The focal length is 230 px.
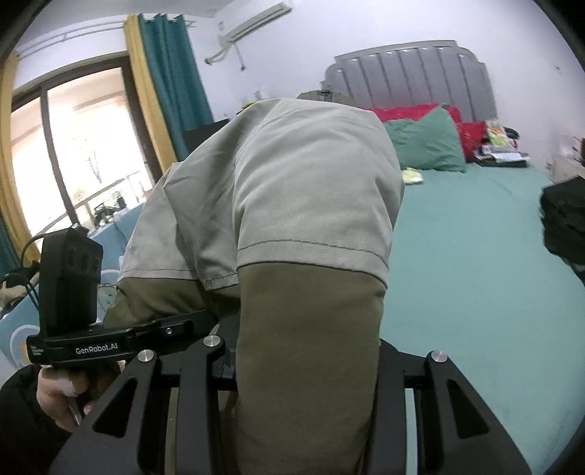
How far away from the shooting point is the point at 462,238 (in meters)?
0.450

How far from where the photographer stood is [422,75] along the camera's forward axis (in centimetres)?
111.3

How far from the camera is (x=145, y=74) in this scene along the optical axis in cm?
106.8

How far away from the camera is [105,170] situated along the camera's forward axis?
207.8cm

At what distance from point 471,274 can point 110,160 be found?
3424 millimetres

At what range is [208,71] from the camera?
1718mm

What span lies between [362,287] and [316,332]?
0.070 ft

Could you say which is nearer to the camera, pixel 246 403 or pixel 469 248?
pixel 246 403

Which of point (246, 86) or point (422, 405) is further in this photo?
point (246, 86)

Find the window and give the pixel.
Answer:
(83, 153)

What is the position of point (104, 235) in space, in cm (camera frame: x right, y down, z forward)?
(-84.0, -3.0, 76.4)

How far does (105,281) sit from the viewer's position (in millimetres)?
773

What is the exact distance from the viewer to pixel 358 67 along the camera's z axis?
1336mm

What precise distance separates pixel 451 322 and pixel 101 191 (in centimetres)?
329.6

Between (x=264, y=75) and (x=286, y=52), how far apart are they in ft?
1.105

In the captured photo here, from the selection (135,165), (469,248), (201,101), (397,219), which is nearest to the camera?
(469,248)

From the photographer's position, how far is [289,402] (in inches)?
2.20

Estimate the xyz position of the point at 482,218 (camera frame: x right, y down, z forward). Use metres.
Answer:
(0.568, -0.071, 0.480)
